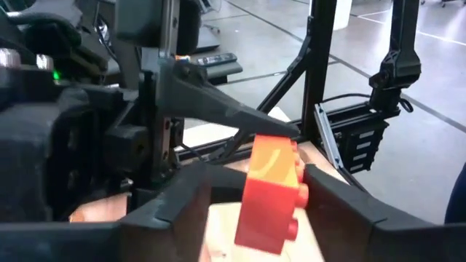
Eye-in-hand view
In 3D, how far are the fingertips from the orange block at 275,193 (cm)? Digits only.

2.6

